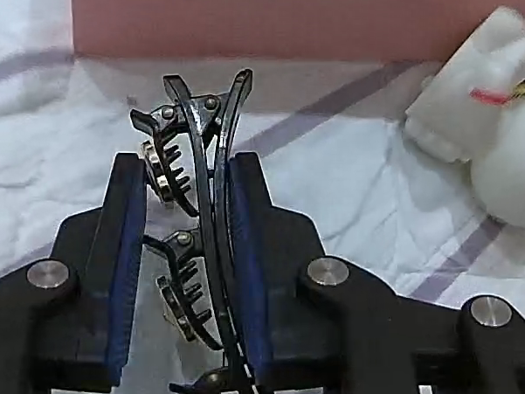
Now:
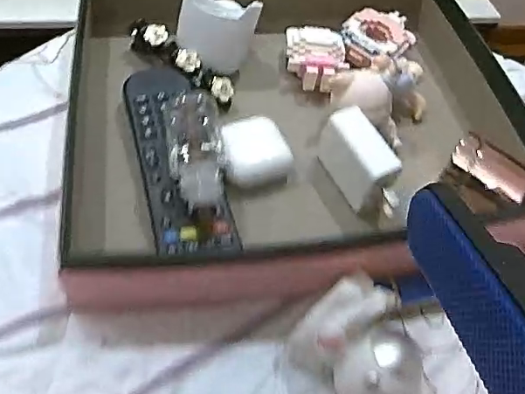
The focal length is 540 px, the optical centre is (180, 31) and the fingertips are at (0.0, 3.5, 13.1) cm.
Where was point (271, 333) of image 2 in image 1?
[377, 108]
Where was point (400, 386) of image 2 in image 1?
out of view
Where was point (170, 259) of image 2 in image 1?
out of view
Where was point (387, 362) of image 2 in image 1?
out of view
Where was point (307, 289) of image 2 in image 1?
[420, 54]
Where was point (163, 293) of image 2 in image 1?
[227, 13]
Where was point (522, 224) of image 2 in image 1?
out of view
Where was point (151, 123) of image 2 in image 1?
out of view
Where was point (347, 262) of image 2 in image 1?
[477, 2]
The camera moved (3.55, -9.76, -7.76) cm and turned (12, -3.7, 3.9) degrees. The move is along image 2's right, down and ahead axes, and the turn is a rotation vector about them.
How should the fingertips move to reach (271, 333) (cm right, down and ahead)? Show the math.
In image 1: (377, 108)
Lens distortion: noticeable, but triangulation still works here
Corrected for the turn = (377, 108) rotated by (-12, 3.7, -3.9) degrees = (438, 216)
Shift in x = 438 - 271 = 167 px
Pixels from centre = 438 - 180 = 258 px
Depth = (focal length * move right - pixels from centre * move ahead) / shift = (540 * 3.55 - 258 * (-7.76)) / 167 = (1917 - (-2002.08)) / 167 = 3919.08 / 167 = 23.5 cm
Right of the camera ≈ 4.5 cm
Down from the camera ≈ 15.0 cm
From the fingertips = (right, down, depth) - fingertips = (4.5, 15.0, 23.5) - (0.0, 3.5, 13.1) = (4.5, 11.5, 10.4) cm
Would the fingertips close on that exact spot? no
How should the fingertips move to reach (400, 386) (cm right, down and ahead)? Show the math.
In image 1: out of view, so can't triangulate
Depth by eye ≈ 18.5 cm
Right of the camera ≈ 9.7 cm
Down from the camera ≈ 15.6 cm
From the fingertips = (right, down, depth) - fingertips = (9.7, 15.6, 18.5) - (0.0, 3.5, 13.1) = (9.7, 12.1, 5.4) cm
Would the fingertips close on that exact spot? no
